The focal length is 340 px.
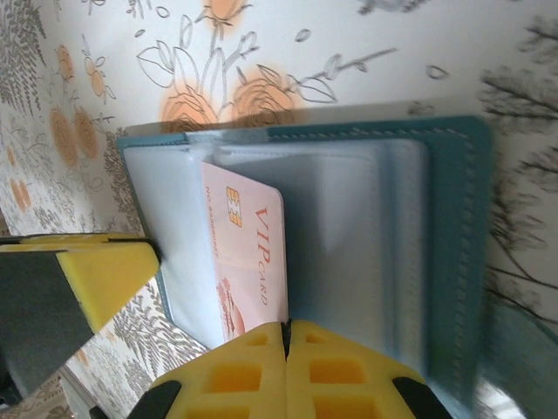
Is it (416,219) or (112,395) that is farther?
(112,395)

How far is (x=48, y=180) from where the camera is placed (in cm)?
28.1

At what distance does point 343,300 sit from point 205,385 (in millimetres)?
50

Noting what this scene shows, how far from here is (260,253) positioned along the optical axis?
0.103 m

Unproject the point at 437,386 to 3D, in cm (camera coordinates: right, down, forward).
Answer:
(4.1, 4.7, 9.0)

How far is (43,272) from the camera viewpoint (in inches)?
4.96

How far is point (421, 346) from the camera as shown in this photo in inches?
3.49

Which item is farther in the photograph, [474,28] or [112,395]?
[112,395]

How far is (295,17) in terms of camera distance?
0.087 metres

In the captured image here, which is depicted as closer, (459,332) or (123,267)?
(459,332)

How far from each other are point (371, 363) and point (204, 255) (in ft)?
0.291

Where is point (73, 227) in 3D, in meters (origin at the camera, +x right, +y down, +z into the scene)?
(-0.168, 0.015, 0.273)

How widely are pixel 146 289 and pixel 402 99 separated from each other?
18.9 centimetres

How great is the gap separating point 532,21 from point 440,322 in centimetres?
6.6

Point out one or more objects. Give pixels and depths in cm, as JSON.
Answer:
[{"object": "card holder", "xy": [452, 218], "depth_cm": 7.6}]

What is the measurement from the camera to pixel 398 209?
0.269 ft

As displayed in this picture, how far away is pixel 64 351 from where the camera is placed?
0.129m

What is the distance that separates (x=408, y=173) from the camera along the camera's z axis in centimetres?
7.8
